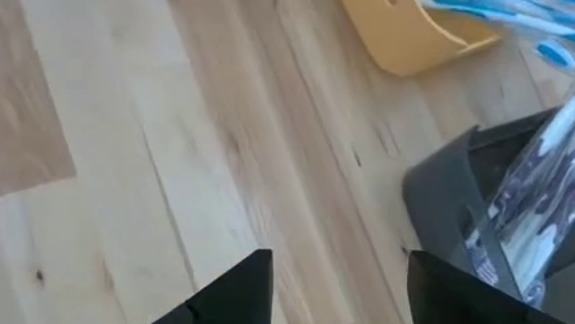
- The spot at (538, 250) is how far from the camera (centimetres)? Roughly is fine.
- 27 centimetres, roughly.
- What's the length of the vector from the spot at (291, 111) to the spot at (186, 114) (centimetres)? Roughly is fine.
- Looks like 7 centimetres.
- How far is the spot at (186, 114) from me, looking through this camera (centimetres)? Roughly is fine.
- Around 29 centimetres.
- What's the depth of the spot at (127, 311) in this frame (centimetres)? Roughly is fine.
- About 24 centimetres.
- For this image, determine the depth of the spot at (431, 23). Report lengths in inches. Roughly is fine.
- The spot at (431, 23) sits about 11 inches away.
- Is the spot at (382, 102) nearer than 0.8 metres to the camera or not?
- yes
